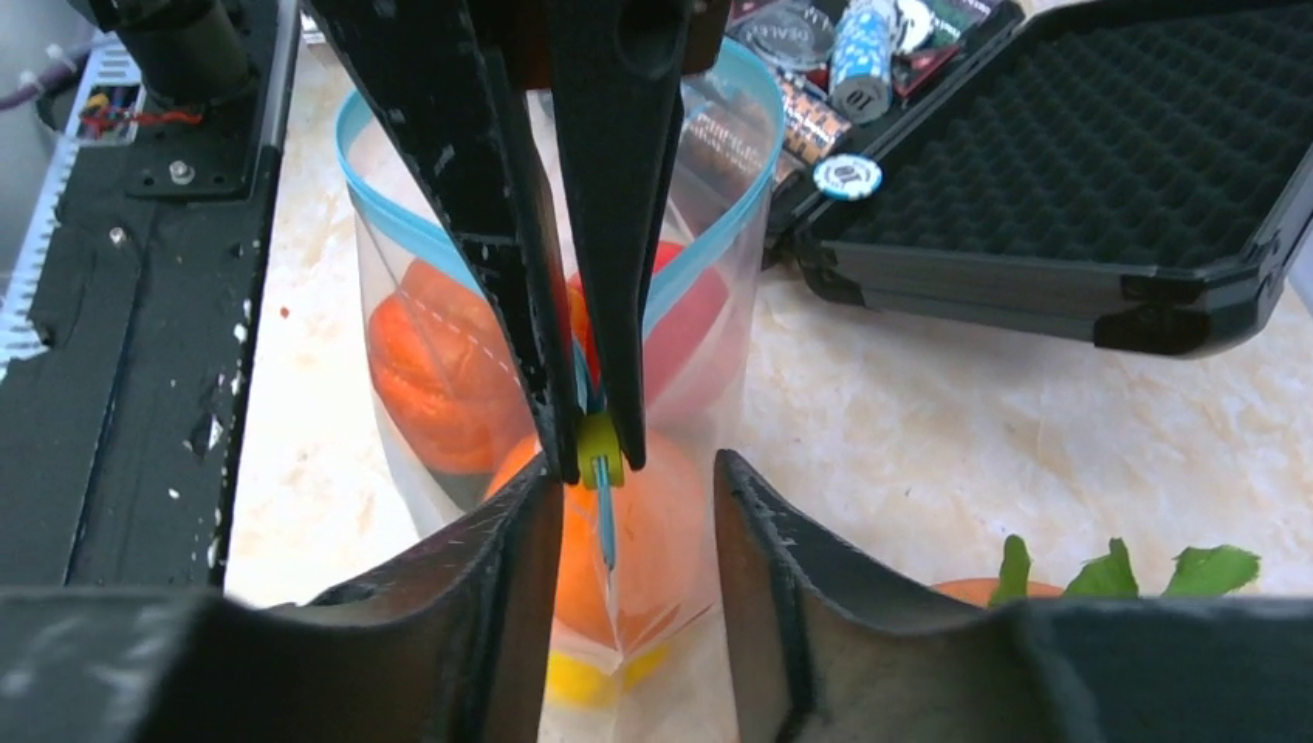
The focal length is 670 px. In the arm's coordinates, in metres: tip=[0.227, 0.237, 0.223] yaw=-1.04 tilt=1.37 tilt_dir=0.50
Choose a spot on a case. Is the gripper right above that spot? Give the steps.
Case: at (1087, 212)
Going straight down, the gripper lands at: (589, 620)
Offset right in the picture ≈ 0.232 m
Offset up in the picture ≈ 0.177 m
Picture right, in the arm's axes = (cos(yaw), sin(yaw)) = (cos(-1.04), sin(-1.04)) = (0.506, -0.862)
Picture up, in the arm's axes = (-sin(yaw), cos(yaw)) = (0.862, 0.506)
Move = offset right · picture right + offset up · picture up = 0.232 · (0.506, -0.862) + 0.177 · (0.862, 0.506) = (0.270, -0.110) m
Goal = tip + move = (0.227, 0.237) + (0.270, -0.110) = (0.497, 0.127) m
Distance to move = √(0.270² + (-0.110)²) = 0.292 m
Lined up (within 0.02 m)? 0.292 ≥ 0.02, so no
